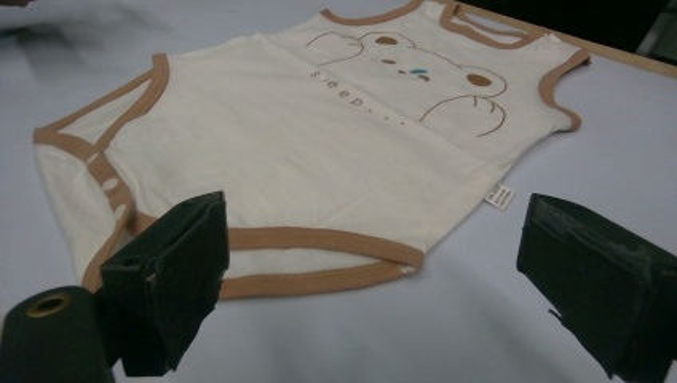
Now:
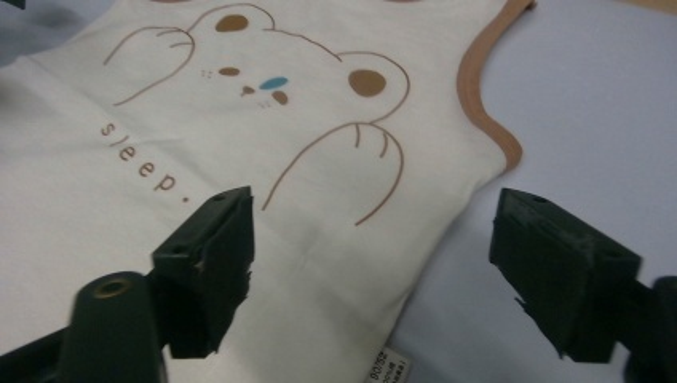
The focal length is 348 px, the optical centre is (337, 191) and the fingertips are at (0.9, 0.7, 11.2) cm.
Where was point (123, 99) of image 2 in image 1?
[323, 63]
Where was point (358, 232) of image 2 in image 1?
[478, 139]
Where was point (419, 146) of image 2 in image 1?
[514, 111]
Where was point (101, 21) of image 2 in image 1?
[304, 25]
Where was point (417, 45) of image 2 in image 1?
[510, 69]
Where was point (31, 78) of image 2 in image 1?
[264, 44]
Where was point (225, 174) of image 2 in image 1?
[394, 103]
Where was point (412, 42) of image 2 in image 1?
[507, 67]
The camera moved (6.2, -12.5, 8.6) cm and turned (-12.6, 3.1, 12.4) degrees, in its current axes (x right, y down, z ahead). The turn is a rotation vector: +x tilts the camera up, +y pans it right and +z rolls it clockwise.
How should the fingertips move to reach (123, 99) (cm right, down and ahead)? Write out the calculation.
Same point in image 1: (323, 63)
Lens distortion: small
With the camera's turn undone = (323, 63) rotated by (12.6, -3.1, -12.4) degrees = (262, -25)
Parallax in x = 262 - 123 = 139 px
Pixels from centre = 262 - 337 = -75 px
Depth = (focal length * move right - pixels from centre * move ahead) / parallax = (348 * 6.2 - (-75) * 8.6) / 139 = (2157.6 - (-645)) / 139 = 2802.6 / 139 = 20.2 cm
Right of the camera = (x - centre x) * depth / focal length = (123 - 337) * 20.2 / 348 = -12.4 cm
Down from the camera = (y - centre y) * depth / focal length = (99 - 191) * 20.2 / 348 = -5.3 cm
From the fingertips = (right, down, depth) - fingertips = (-12.4, -5.3, 20.2) - (0.9, 0.7, 11.2) = (-13.3, -6.0, 9.0) cm
Would closing now pinch that exact spot? no
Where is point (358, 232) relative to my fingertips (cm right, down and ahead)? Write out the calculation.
Same point in image 1: (478, 139)
Lens distortion: small
With the camera's turn undone = (478, 139) rotated by (12.6, -3.1, -12.4) degrees = (442, 30)
Parallax in y = 30 - 232 = -202 px
Pixels from centre = 30 - 191 = -161 px
Depth = (focal length * move down - pixels from centre * move ahead) / parallax = (348 * (-12.5) - (-161) * 8.6) / (-202) = (-4350 - (-1384.6)) / (-202) = -2965.4 / (-202) = 14.7 cm
Right of the camera = (x - centre x) * depth / focal length = (358 - 337) * 14.7 / 348 = 0.9 cm
Down from the camera = (y - centre y) * depth / focal length = (232 - 191) * 14.7 / 348 = 1.7 cm
From the fingertips = (right, down, depth) - fingertips = (0.9, 1.7, 14.7) - (0.9, 0.7, 11.2) = (0.0, 1.0, 3.5) cm
Would closing now pinch that exact spot? no
